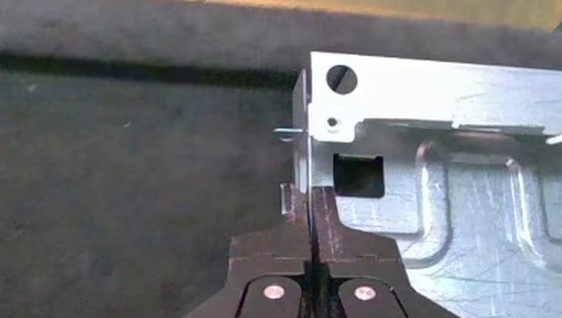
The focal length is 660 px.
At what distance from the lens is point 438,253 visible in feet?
0.54

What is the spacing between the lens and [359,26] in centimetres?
20.8

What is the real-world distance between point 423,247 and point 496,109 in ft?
0.13

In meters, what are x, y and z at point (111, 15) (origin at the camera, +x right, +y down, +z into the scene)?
(-0.050, -0.042, 0.196)

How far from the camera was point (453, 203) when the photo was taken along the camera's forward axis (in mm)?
170

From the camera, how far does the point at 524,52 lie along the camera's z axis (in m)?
0.21

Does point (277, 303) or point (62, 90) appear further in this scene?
point (62, 90)

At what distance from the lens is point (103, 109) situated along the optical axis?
0.618 ft

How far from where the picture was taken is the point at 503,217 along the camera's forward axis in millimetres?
170

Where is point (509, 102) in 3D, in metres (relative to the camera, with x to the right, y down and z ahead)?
(0.058, -0.014, 0.170)

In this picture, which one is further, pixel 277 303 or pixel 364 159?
pixel 364 159

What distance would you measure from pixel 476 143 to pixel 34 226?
0.393 ft

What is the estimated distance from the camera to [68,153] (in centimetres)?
18.3

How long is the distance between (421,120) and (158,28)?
8.3 centimetres

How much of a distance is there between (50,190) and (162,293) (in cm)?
4.2

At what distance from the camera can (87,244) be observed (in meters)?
0.17

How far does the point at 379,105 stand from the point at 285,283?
0.06 m

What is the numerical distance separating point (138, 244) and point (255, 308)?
7.8cm

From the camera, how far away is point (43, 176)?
0.18 meters

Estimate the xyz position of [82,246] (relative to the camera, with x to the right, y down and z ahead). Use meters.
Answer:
(-0.053, 0.023, 0.175)
